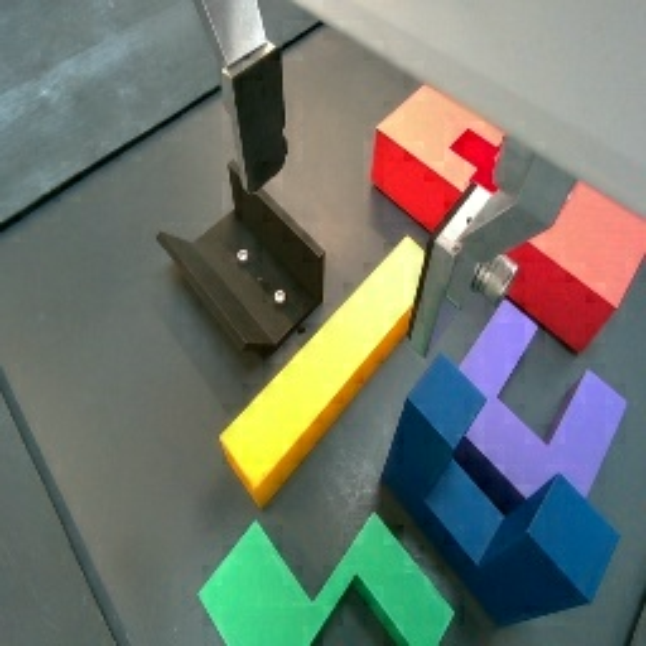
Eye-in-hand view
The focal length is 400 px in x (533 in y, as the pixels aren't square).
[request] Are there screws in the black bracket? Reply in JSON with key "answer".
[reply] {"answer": "yes"}
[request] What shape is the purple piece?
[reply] U-shaped
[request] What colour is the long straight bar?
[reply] Yellow
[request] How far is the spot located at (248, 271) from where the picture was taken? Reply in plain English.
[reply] Roughly 14.1 inches from the viewpoint.
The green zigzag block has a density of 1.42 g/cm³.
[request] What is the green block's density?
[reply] The green block's density is 1.42 g/cm³.
